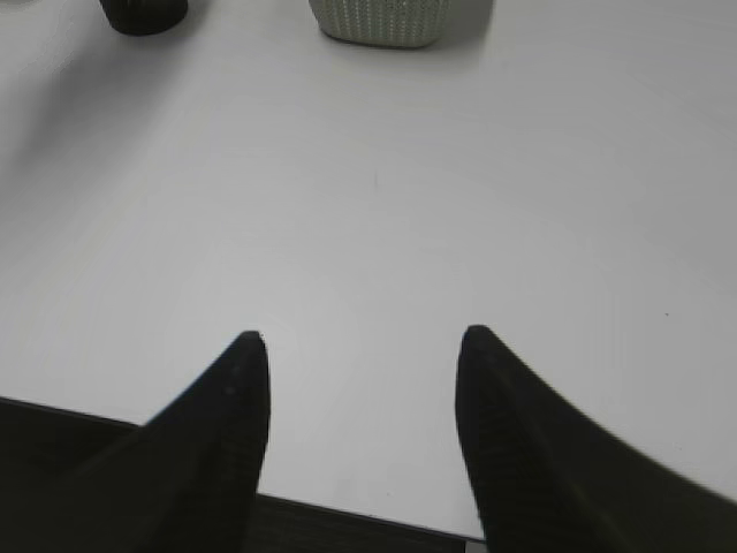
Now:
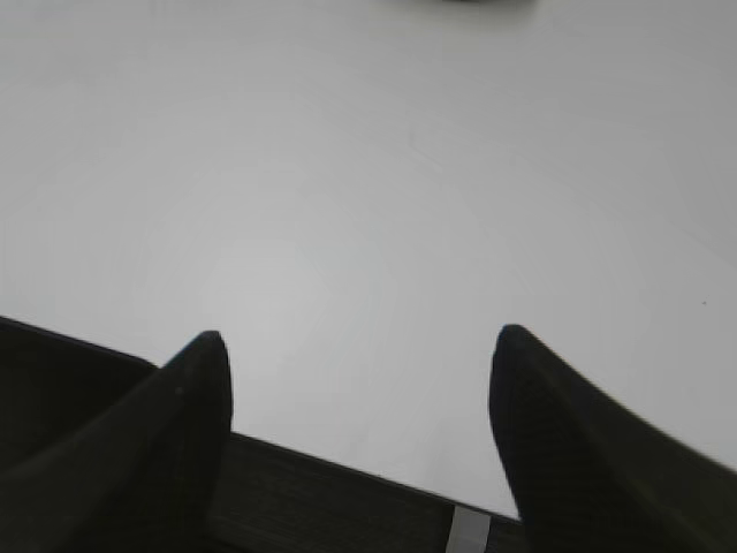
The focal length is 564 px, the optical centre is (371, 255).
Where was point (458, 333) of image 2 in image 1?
[434, 367]
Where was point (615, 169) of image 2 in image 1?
[567, 196]
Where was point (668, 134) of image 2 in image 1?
[614, 157]
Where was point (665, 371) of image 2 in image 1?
[632, 383]
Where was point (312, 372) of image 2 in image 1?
[296, 420]
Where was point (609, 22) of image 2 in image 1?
[549, 58]
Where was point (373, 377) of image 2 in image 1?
[355, 418]
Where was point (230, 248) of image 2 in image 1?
[209, 306]
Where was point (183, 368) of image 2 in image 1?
on the gripper
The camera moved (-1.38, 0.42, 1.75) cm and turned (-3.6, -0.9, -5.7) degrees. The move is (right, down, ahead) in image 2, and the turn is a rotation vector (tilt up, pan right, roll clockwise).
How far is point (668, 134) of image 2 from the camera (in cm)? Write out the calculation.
Same point in image 1: (614, 157)
Lens distortion: small
Corrected for the turn = (614, 157) rotated by (3.6, 0.9, 5.7) degrees = (638, 145)
Parallax in x = 638 - 668 = -30 px
Pixels from centre = 638 - 371 = 267 px
Depth = (focal length * move right - pixels from centre * move ahead) / parallax = (564 * (-1.38) - 267 * 1.75) / (-30) = (-778.32 - 467.25) / (-30) = -1245.57 / (-30) = 41.5 cm
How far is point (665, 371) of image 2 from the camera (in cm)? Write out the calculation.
Same point in image 1: (632, 383)
Lens distortion: small
Corrected for the turn = (632, 383) rotated by (3.6, 0.9, 5.7) degrees = (627, 372)
Parallax in x = 627 - 665 = -38 px
Pixels from centre = 627 - 371 = 256 px
Depth = (focal length * move right - pixels from centre * move ahead) / parallax = (564 * (-1.38) - 256 * 1.75) / (-38) = (-778.32 - 448) / (-38) = -1226.32 / (-38) = 32.3 cm
